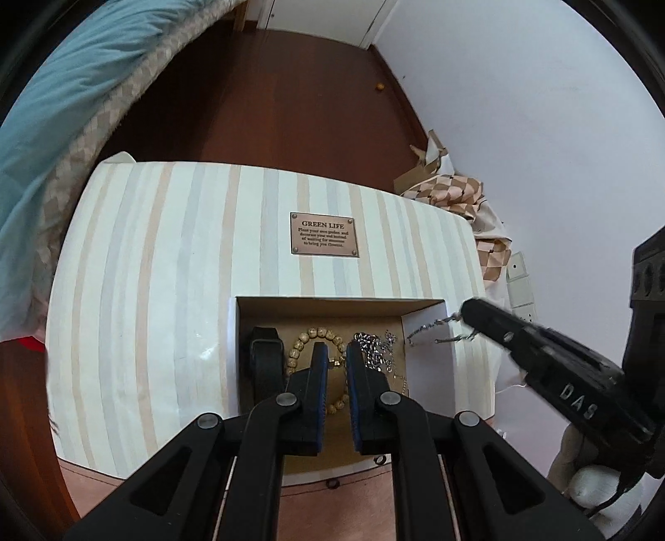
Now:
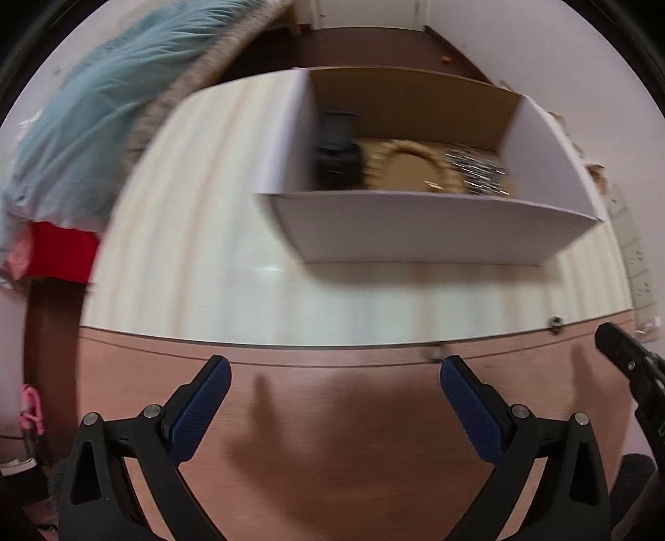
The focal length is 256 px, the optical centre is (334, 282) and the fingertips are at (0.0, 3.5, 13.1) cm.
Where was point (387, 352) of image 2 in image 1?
[301, 486]
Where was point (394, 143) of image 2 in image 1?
[309, 334]
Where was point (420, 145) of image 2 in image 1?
[331, 331]
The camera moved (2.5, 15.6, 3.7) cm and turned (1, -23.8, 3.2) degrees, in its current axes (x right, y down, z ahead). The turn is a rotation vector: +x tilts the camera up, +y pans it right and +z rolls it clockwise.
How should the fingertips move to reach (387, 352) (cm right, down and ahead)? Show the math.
Match in image 1: (301, 486)
Lens distortion: too large to triangulate
Depth by eye ≈ 13.8 cm
Right of the camera ≈ 3.0 cm
Down from the camera ≈ 4.0 cm
From the fingertips = (right, down, depth) - fingertips = (3.0, 4.0, 13.8) - (0.0, 3.5, 13.1) = (3.0, 0.5, 0.7) cm
Between the fingers? maybe
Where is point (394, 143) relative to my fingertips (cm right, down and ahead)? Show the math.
Match in image 1: (309, 334)
Lens distortion: too large to triangulate
Depth by eye ≈ 17.8 cm
Right of the camera ≈ 4.8 cm
Down from the camera ≈ -11.0 cm
From the fingertips = (right, down, depth) - fingertips = (4.8, -11.0, 17.8) - (0.0, 3.5, 13.1) = (4.8, -14.5, 4.7) cm
Between the fingers? no
